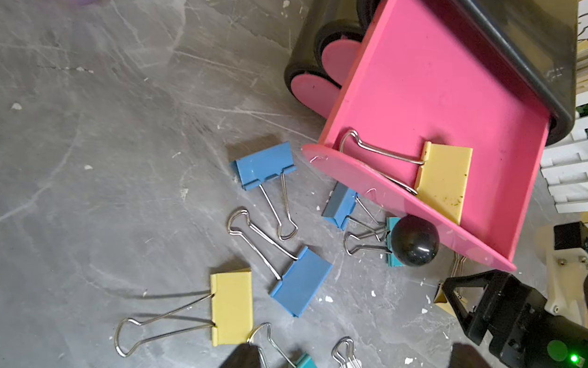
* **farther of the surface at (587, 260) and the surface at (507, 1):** the surface at (587, 260)
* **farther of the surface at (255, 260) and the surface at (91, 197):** the surface at (255, 260)
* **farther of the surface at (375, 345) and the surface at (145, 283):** the surface at (375, 345)
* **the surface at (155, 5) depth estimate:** 27 cm
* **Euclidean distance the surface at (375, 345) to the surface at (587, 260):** 21 cm
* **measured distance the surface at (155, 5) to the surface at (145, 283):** 20 cm
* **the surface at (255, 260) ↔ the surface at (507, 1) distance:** 26 cm
